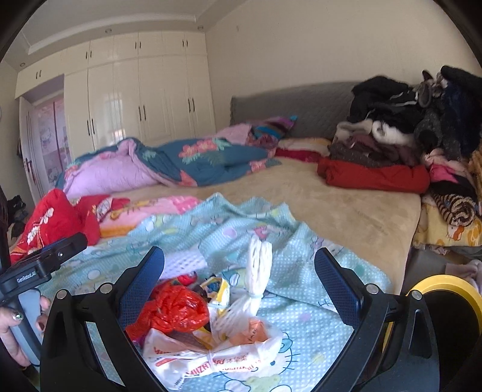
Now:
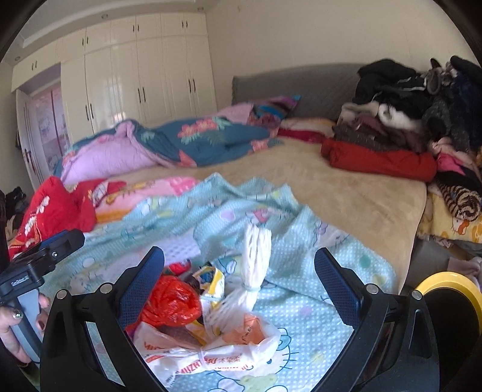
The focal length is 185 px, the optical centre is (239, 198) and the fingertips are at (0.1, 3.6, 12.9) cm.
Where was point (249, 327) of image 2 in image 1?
[254, 330]
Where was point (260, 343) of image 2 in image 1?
[265, 341]
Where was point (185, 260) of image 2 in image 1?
[191, 272]
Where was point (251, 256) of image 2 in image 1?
[254, 266]
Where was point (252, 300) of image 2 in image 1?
[256, 307]
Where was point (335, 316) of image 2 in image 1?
[332, 320]
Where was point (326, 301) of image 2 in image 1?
[323, 307]
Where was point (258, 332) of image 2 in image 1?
[262, 333]
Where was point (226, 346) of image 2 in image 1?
[233, 347]
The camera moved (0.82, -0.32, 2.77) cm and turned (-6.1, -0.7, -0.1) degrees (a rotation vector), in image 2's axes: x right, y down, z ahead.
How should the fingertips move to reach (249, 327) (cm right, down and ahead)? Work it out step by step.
Match in image 1: (254, 330)
Lens distortion: too large to triangulate
Depth by eye ≈ 15.7 cm
Right of the camera ≈ 1.0 cm
Down from the camera ≈ 13.3 cm
From the fingertips = (right, down, depth) - fingertips = (1.0, 13.3, 15.7) - (0.1, 3.6, 12.9) = (0.9, 9.7, 2.8) cm
If I closed now, would that point be between the fingertips? no
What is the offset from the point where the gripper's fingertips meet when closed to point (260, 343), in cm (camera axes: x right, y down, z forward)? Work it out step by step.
Match in image 1: (265, 341)
Lens distortion: large, but it mostly cancels out here
Without the rotation = (265, 341) rotated by (6.1, 0.7, 0.1) degrees = (265, 312)
Shift in y = 312 - 343 = -31 px
Pixels from centre = 312 - 198 = 114 px
Depth = (focal length × move down - pixels from centre × move ahead) / shift = (185 × (-0.32) - 114 × 2.77) / (-31) = (-59.2 - 315.78) / (-31) = -374.98 / (-31) = 12.1 cm
Right of the camera ≈ 1.8 cm
Down from the camera ≈ 12.4 cm
From the fingertips = (right, down, depth) - fingertips = (1.8, 12.4, 12.1) - (0.1, 3.6, 12.9) = (1.7, 8.8, -0.8) cm
If I closed now, would that point be between the fingertips? no
